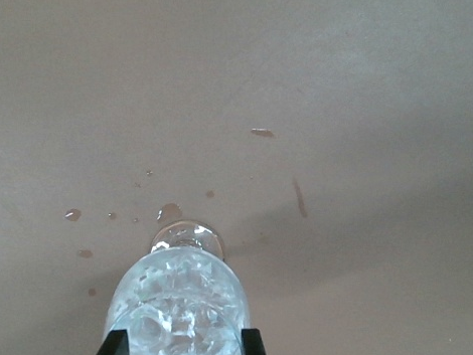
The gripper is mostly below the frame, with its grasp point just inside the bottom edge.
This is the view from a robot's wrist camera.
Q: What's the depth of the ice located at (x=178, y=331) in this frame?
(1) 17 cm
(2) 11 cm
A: 1
